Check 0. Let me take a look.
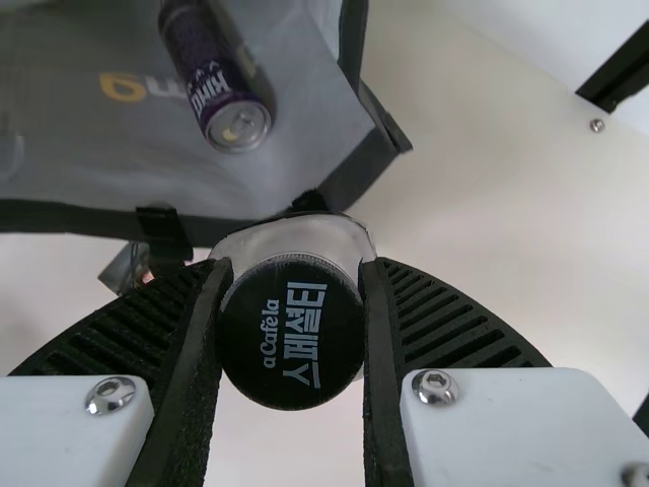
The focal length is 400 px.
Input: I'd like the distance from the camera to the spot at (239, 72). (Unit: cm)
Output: About 32 cm from the camera.
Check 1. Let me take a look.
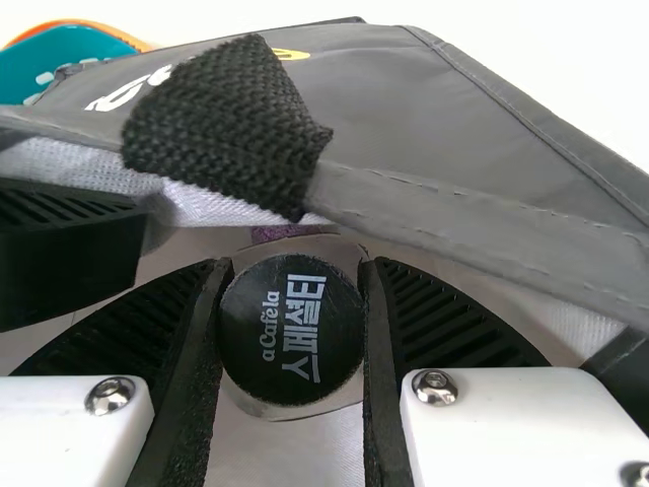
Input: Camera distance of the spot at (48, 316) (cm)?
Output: Roughly 8 cm from the viewpoint.
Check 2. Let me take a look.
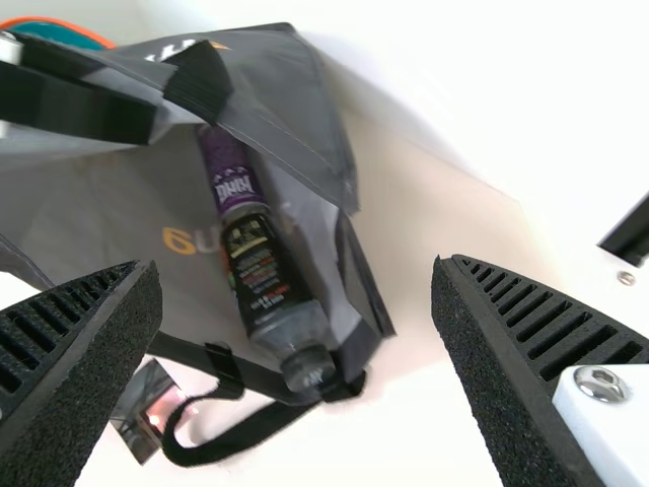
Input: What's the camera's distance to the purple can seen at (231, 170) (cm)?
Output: Maybe 42 cm.
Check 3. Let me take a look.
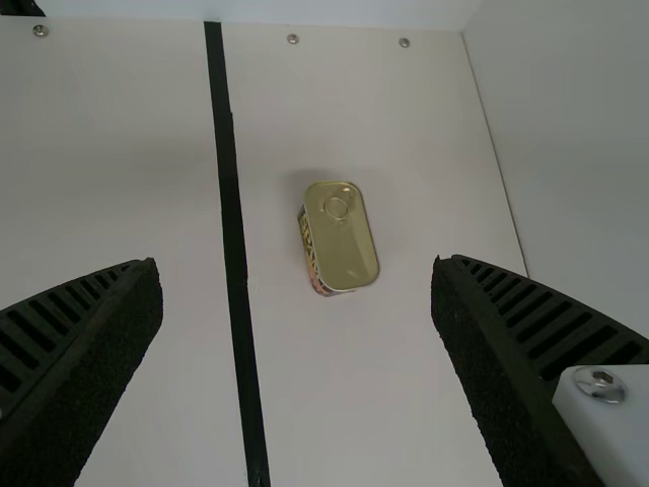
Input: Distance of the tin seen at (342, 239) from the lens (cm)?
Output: 35 cm or so.
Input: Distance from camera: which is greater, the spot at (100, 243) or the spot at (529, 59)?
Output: The more distant is the spot at (529, 59).
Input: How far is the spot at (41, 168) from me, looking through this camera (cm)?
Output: Approximately 36 cm.
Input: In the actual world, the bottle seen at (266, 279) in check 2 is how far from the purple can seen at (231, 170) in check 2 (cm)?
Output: Roughly 15 cm.
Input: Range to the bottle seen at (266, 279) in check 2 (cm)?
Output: 34 cm.
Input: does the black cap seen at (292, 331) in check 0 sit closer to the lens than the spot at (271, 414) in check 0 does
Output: Yep.
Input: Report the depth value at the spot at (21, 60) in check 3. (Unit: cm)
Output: The spot at (21, 60) in check 3 sits about 39 cm away.
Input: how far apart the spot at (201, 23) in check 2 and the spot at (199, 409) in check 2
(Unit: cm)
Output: Best guess: 57 cm.
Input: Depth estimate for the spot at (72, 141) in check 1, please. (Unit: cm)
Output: It's 9 cm away.
